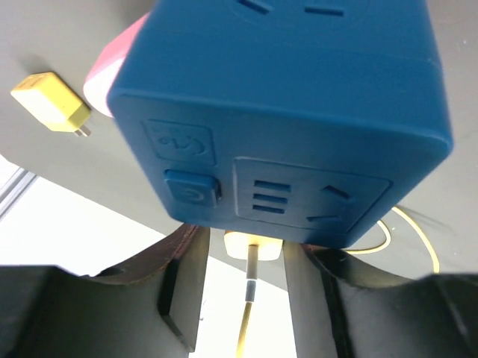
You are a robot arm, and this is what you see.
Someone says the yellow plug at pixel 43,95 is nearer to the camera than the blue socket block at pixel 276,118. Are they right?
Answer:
No
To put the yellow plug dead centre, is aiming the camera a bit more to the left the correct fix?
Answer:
Yes
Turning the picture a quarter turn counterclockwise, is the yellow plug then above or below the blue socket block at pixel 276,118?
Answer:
Below
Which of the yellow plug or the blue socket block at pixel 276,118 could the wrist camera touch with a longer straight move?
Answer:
The yellow plug
